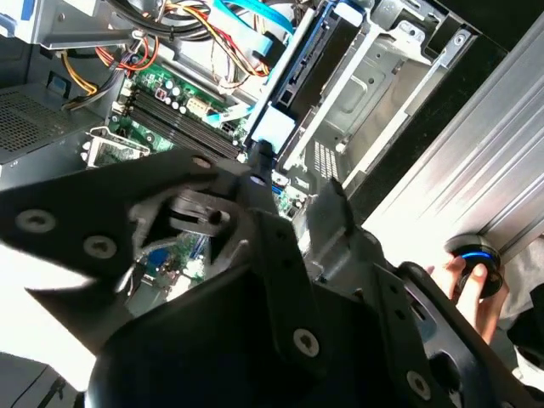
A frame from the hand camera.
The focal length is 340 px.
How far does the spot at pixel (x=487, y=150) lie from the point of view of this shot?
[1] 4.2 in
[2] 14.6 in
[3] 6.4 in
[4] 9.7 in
[2]

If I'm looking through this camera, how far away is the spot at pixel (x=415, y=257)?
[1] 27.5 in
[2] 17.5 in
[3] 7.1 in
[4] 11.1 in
[2]

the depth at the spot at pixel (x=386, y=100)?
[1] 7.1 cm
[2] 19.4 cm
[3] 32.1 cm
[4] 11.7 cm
[3]

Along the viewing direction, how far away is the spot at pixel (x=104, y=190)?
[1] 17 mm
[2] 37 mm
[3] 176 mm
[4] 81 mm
[4]

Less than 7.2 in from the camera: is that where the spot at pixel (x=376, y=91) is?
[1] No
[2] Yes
[1]

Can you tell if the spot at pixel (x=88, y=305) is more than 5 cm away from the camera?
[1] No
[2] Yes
[2]

